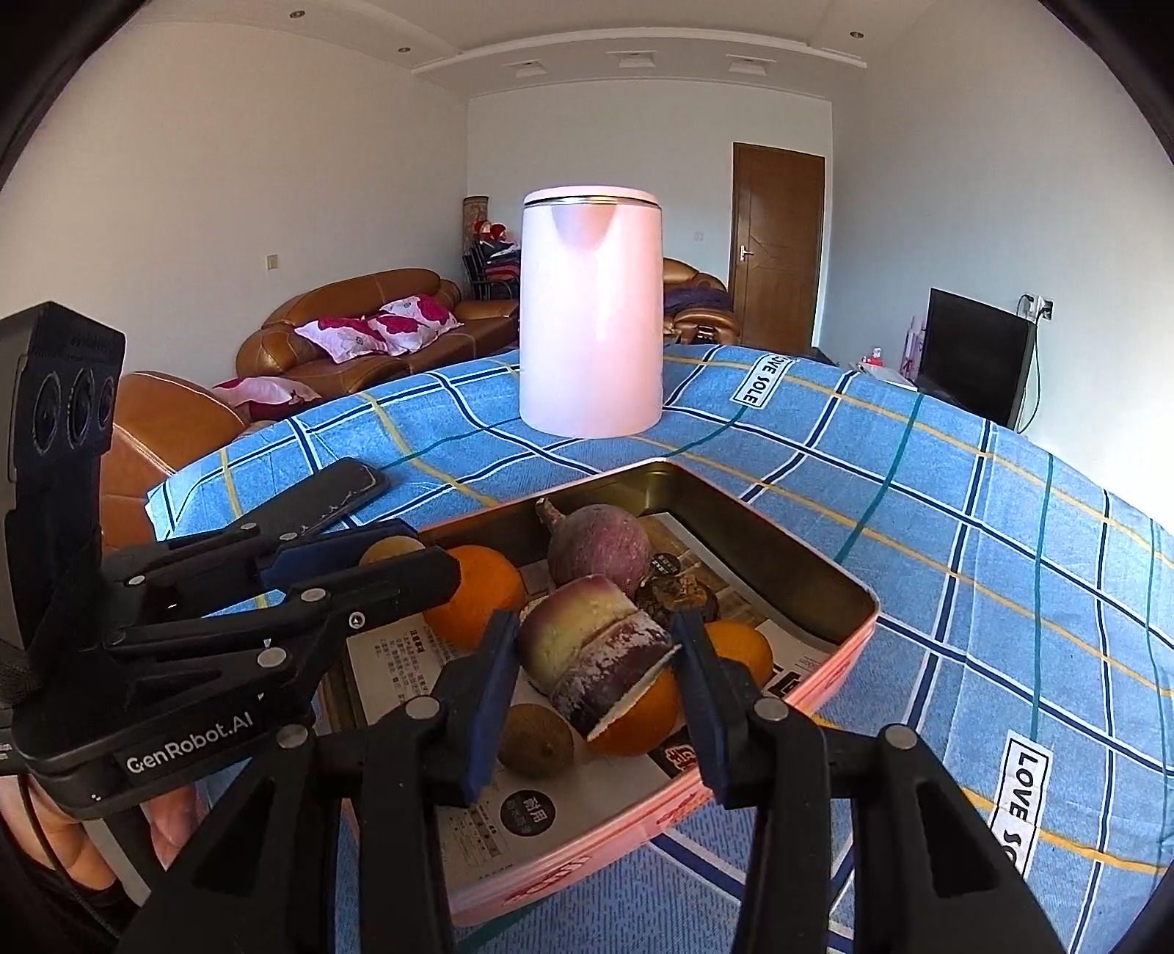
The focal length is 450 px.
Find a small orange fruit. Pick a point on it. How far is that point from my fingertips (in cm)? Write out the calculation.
Where the fingertips would meet: at (595, 630), depth ≈ 12.9 cm
Small orange fruit: at (491, 581), depth ≈ 18.3 cm
Ahead = object depth - fingertip depth = 18.3 - 12.9 = 5.4 cm
Right of the fingertips ≈ -4.3 cm
Down from the fingertips ≈ -0.5 cm
Straight-line distance = √(ahead² + right² + down²) = √(5.4² + (-4.3)² + (-0.5)²) = 6.9 cm
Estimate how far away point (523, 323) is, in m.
0.373
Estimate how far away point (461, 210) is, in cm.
356.4
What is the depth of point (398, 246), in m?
2.944
